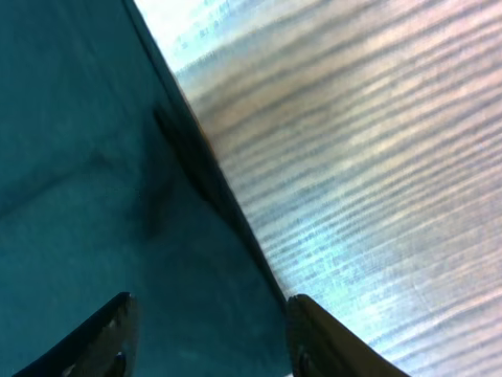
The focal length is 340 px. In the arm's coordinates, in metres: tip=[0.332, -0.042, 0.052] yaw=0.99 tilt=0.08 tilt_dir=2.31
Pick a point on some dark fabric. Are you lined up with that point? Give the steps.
Dark fabric: pixel (45, 213)
Spot straight below the gripper: (209, 220)
Error right in the picture ~ -0.073 m
Error up in the picture ~ 0.002 m
Picture right, in the arm's axes = (cos(yaw), sin(yaw)) = (cos(0.99), sin(0.99)) = (0.549, 0.836)
Picture up, in the arm's axes = (-sin(yaw), cos(yaw)) = (-0.836, 0.549)
Move = error right * picture right + error up * picture up = -0.073 * (0.549, 0.836) + 0.002 * (-0.836, 0.549) = (-0.042, -0.060) m
New position = tip + move = (0.332, -0.042) + (-0.042, -0.060) = (0.290, -0.102) m
Length of the move = sqrt((-0.042)**2 + (-0.060)**2) = 0.073 m
Lined up (within 0.02 m)? 0.073 >= 0.02, so no
